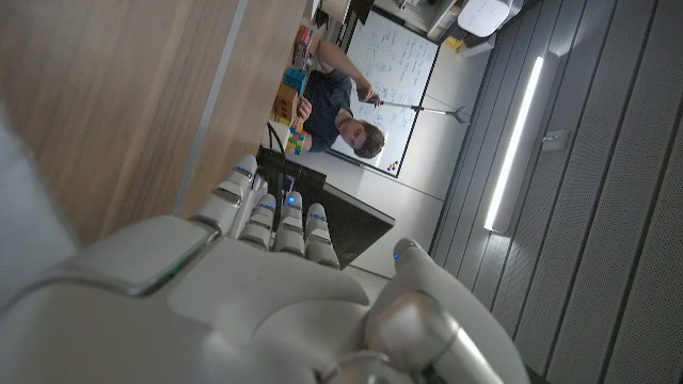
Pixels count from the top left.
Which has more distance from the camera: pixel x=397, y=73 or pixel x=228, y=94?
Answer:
pixel x=397, y=73
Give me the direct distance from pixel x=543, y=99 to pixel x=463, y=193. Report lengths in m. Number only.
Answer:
0.85
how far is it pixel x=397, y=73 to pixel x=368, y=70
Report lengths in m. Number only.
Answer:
0.26
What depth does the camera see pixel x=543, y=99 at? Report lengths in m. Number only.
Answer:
1.68
